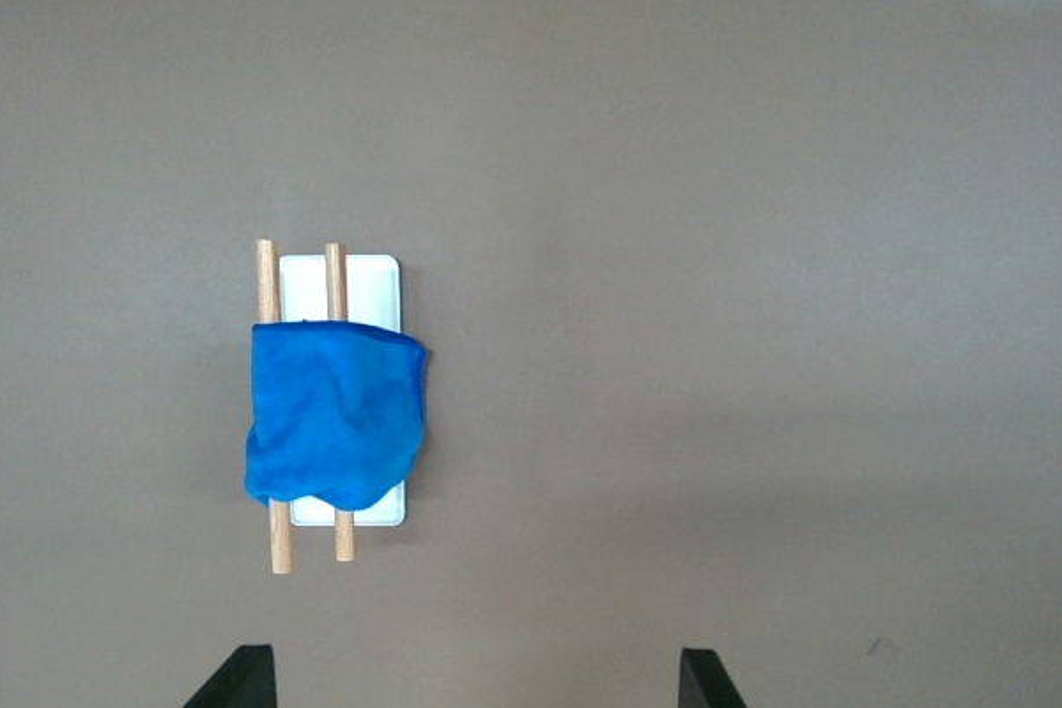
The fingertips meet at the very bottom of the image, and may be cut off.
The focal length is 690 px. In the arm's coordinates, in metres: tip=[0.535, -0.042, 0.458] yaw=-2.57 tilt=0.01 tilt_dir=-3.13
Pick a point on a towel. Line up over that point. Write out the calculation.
Towel: pixel (335, 432)
Going straight down, the gripper lands at: (506, 451)
Error right in the picture ≈ -0.121 m
Error up in the picture ≈ 0.034 m
Picture right, in the arm's axes = (cos(yaw), sin(yaw)) = (cos(-2.57), sin(-2.57)) = (-0.841, -0.541)
Picture up, in the arm's axes = (-sin(yaw), cos(yaw)) = (0.541, -0.841)
Move = error right * picture right + error up * picture up = -0.121 * (-0.841, -0.541) + 0.034 * (0.541, -0.841) = (0.120, 0.037) m
Goal = tip + move = (0.535, -0.042) + (0.120, 0.037) = (0.655, -0.005) m
Distance to move = sqrt(0.120^2 + 0.037^2) = 0.126 m
Already lined up (within 0.02 m)? 0.126 >= 0.02, so no
